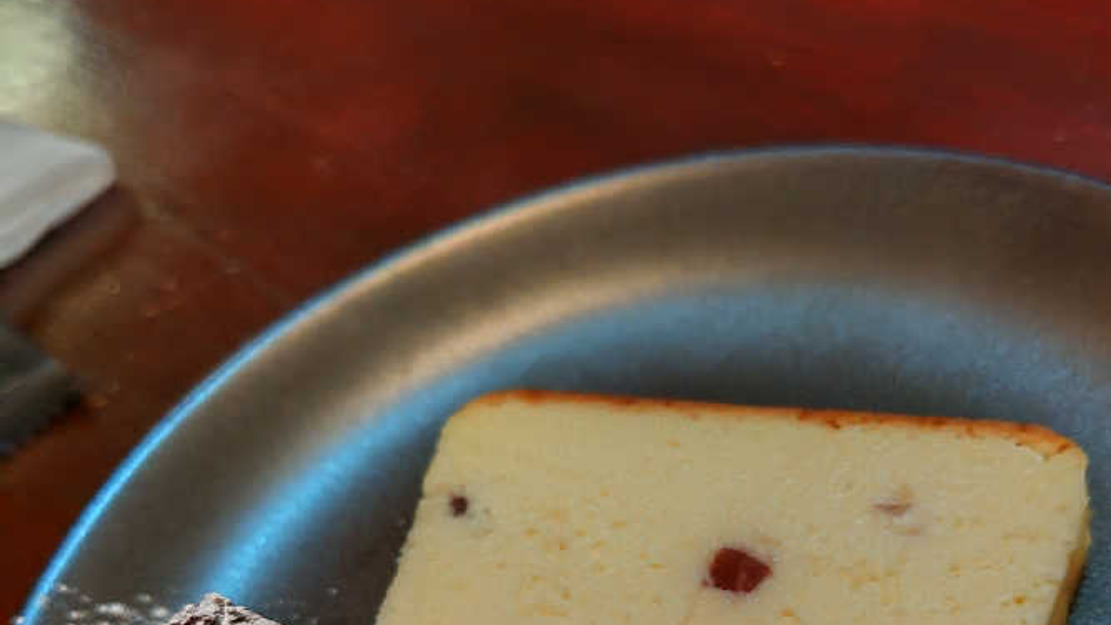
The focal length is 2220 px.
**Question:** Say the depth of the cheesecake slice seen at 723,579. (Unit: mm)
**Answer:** 250 millimeters from the camera.

